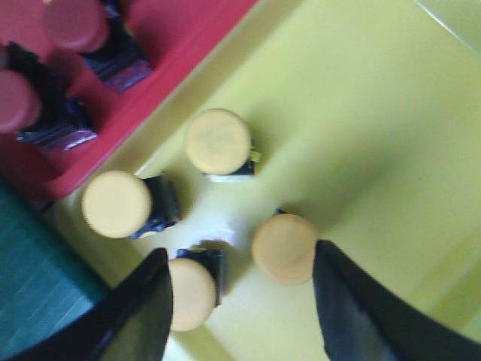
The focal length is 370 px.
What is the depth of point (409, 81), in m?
0.271
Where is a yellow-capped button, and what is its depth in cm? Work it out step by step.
Position in the image: (116, 201)
Edge pixels: (85, 189), (146, 219)
Span in the image = sqrt((146 - 85)^2 + (219 - 189)^2) = 68 px
Real span: about 3.8 cm
Depth = focal length * real span / span in the image = 370 * 3.8 / 68 = 20.7 cm
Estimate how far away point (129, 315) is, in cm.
7.6
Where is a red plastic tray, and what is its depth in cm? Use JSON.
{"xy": [176, 31], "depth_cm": 29.3}
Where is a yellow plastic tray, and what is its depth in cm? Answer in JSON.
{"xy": [356, 94], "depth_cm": 27.5}
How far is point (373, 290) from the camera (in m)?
0.083
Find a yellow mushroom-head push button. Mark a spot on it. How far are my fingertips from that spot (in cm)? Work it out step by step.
Where the fingertips would meet: pixel (247, 273), depth: about 11.7 cm
Yellow mushroom-head push button: pixel (284, 240), depth: about 20.3 cm
Forward = object depth - fingertip depth = 20.3 - 11.7 = 8.6 cm
Right of the fingertips: about 2.2 cm
Down from the fingertips: about 0.6 cm
Distance = sqrt(forward^2 + right^2 + down^2) = sqrt(8.6^2 + 2.2^2 + 0.6^2) = 8.9 cm
